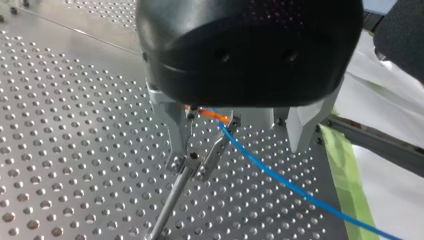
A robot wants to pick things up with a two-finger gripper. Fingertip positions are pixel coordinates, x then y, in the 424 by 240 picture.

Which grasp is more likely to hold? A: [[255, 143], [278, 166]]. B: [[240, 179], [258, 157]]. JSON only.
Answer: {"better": "B", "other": "misses"}

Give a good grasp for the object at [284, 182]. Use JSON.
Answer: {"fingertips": [[256, 182], [270, 161]]}

